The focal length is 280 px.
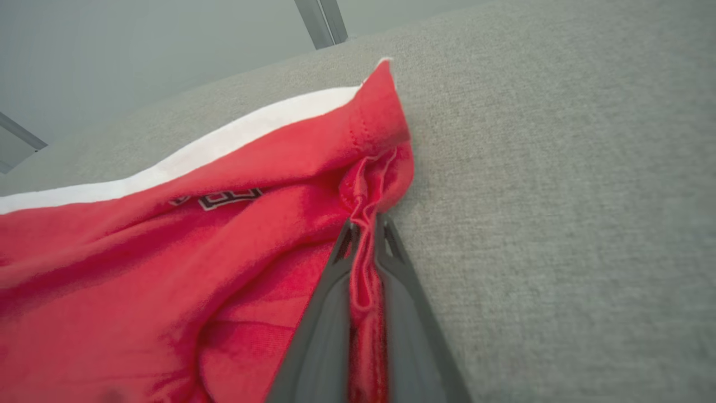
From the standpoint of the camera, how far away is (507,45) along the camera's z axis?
17.0cm

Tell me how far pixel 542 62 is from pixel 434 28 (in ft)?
0.32

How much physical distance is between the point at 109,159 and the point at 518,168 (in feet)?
1.08

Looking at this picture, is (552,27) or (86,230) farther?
(552,27)

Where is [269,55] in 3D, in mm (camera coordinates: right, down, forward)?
(-188, -309, 585)

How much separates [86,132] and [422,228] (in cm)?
44.8

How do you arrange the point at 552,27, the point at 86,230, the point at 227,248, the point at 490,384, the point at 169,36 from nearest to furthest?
1. the point at 490,384
2. the point at 227,248
3. the point at 86,230
4. the point at 552,27
5. the point at 169,36

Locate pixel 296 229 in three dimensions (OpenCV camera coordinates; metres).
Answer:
(-0.022, 0.010, 0.099)

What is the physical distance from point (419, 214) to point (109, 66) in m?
0.85

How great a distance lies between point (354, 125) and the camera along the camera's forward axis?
100mm

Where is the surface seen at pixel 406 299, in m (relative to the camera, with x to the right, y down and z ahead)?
(0.012, 0.024, 0.067)

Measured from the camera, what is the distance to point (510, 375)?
78 mm

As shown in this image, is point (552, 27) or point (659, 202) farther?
point (552, 27)

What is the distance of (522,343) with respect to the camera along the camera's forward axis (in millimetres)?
81

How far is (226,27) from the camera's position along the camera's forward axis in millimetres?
543

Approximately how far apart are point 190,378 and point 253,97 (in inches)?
8.22

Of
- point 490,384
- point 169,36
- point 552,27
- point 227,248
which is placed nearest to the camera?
point 490,384

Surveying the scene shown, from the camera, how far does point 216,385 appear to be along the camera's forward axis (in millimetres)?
86

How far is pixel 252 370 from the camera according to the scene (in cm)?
8.5

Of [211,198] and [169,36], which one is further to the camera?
[169,36]

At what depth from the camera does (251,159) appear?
0.379ft

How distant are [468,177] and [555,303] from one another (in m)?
0.06

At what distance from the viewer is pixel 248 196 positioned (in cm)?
11.7
